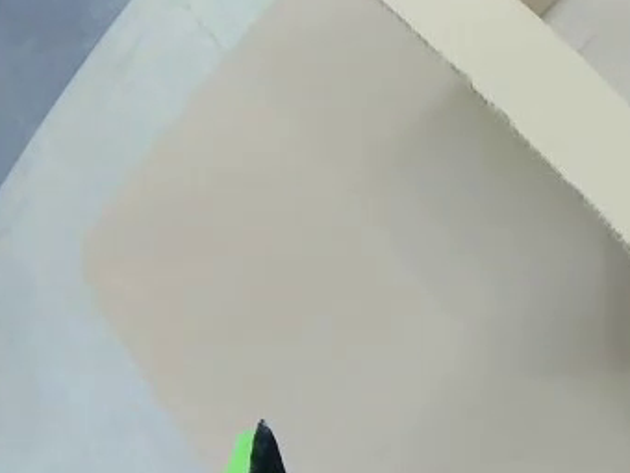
Depth reading at the point at column 130, row 279?
=> About 65.5 cm
From this vantage point, how far off is the point at column 197, row 410?
=> About 61.7 cm
Tell me how far into the scene the point at column 265, row 138 sits, measured from the camera.
=> About 57.9 cm
How far from the camera would you say the point at column 579, row 117 is?
=> About 29.8 cm
How far from the point at column 406, row 410 is the point at column 623, row 390?
=> About 17.1 cm
I'm trying to tell which is farther from the camera, the point at column 623, row 390 or the point at column 406, row 410.
=> The point at column 406, row 410
depth of the point at column 93, row 460
=> About 188.8 cm
Any idea how far the point at column 93, row 460 is from the point at column 579, row 117?
=> About 192.6 cm
